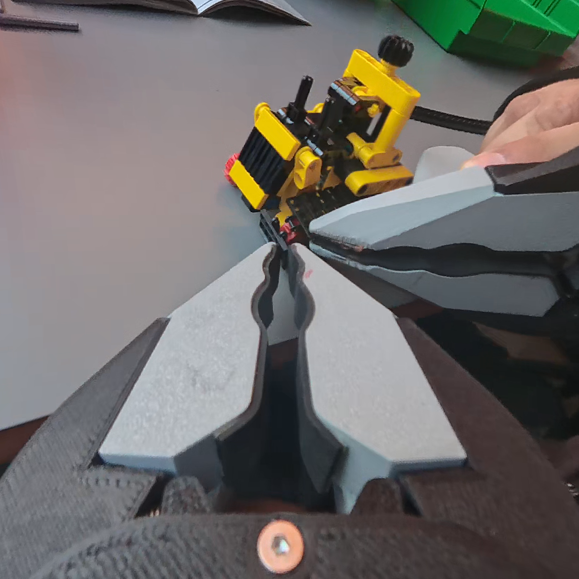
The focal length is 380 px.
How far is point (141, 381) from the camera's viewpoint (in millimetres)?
78

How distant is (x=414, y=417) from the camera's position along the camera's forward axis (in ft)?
0.236

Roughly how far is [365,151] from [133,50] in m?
0.173

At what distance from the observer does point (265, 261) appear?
0.118 metres

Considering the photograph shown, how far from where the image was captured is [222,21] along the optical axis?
28.9cm

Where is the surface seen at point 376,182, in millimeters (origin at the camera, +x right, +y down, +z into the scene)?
(36, -45, 157)

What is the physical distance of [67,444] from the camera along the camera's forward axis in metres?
0.066

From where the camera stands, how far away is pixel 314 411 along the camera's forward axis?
0.238ft

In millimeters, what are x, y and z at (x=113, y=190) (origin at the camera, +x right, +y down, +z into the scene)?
(-76, -43, 162)

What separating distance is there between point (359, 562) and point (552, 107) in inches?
6.47

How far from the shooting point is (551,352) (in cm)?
33.2

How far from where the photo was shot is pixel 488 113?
0.374 m

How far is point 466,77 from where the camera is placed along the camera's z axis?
0.415 meters

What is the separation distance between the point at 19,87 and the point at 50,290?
11.7 cm

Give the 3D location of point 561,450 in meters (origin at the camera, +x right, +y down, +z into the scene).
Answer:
(0.153, 0.090, 0.217)
